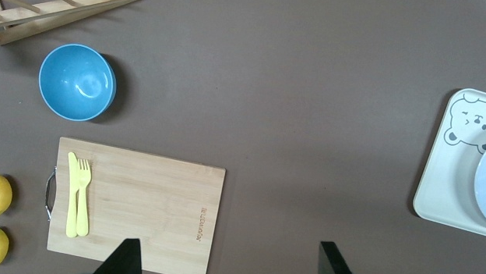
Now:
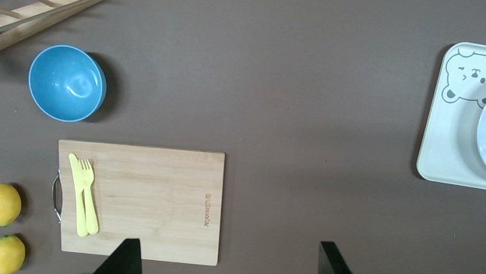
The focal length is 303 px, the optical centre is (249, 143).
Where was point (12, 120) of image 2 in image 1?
[16, 112]
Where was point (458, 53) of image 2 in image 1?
[463, 98]
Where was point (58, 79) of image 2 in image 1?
[68, 76]
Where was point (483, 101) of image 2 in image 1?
[483, 147]
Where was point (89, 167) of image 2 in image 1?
[88, 168]
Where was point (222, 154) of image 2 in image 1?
[223, 170]
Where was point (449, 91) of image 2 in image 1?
[451, 134]
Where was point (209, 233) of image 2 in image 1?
[200, 248]
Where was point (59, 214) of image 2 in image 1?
[50, 211]
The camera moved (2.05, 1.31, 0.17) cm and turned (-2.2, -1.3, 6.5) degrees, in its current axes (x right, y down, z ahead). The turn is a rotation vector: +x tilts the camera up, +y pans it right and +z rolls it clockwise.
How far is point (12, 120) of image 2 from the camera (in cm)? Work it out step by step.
Match in image 1: (16, 112)
Lens distortion: small
Without the rotation = (16, 112) rotated by (2.2, 1.3, -6.5) degrees = (23, 127)
Parallax in x = 23 - 12 = 11 px
Pixels from centre = 23 - 249 = -226 px
Depth = (focal length * move right - pixels from centre * move ahead) / parallax = (303 * 2.05 - (-226) * 0.17) / 11 = (621.15 - (-38.42)) / 11 = 659.57 / 11 = 60.0 cm
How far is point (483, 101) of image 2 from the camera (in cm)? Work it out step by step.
Match in image 1: (483, 147)
Lens distortion: small
Without the rotation = (483, 147) rotated by (2.2, 1.3, -6.5) degrees = (493, 108)
Parallax in x = 493 - 483 = 10 px
Pixels from centre = 493 - 249 = 244 px
Depth = (focal length * move right - pixels from centre * move ahead) / parallax = (303 * 2.05 - 244 * 0.17) / 10 = (621.15 - 41.48) / 10 = 579.67 / 10 = 58.0 cm
